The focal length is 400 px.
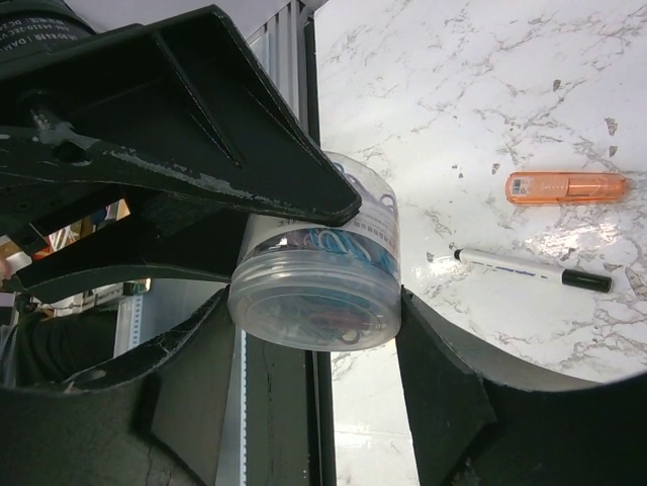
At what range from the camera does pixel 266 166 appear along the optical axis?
0.400ft

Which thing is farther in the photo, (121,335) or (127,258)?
(121,335)

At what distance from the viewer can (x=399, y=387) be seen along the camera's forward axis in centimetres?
39.5

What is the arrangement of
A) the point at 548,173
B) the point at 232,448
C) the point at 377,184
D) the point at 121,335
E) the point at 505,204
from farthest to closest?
the point at 121,335
the point at 232,448
the point at 505,204
the point at 548,173
the point at 377,184

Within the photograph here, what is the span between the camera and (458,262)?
37.7 cm

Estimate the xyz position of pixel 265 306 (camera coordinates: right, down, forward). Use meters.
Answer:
(-0.017, 0.019, 0.123)

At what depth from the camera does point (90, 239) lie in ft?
0.545

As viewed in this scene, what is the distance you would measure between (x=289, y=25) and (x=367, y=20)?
0.171 meters

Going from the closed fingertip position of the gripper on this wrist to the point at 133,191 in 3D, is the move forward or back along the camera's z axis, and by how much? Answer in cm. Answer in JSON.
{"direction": "forward", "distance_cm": 2.2}

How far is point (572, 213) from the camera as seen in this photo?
31.9cm

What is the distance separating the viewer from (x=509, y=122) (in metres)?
0.368

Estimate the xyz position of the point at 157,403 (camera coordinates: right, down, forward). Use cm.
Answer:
(-3.1, 3.0, 7.4)

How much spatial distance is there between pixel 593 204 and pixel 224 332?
1.027 ft

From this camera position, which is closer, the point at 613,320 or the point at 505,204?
the point at 613,320

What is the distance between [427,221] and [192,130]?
32.3cm

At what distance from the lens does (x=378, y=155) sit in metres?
0.467

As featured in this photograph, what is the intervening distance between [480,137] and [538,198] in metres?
0.091

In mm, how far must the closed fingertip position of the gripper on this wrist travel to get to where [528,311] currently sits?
253

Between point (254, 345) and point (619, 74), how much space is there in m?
0.491

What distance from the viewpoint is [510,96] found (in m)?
0.372

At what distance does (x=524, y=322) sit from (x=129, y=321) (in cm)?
76.2

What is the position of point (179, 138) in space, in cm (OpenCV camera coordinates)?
(-4.3, -3.2, 12.0)

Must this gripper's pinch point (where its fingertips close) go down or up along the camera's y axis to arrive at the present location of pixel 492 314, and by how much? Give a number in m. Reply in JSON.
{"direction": "down", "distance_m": 0.041}

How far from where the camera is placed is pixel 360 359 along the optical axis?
1.422 ft

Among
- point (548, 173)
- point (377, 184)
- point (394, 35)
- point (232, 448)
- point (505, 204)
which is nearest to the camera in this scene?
point (377, 184)

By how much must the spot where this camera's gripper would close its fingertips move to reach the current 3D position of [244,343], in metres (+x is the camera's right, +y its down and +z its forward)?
(-0.109, 0.122, 0.415)

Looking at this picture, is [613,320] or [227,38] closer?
[227,38]
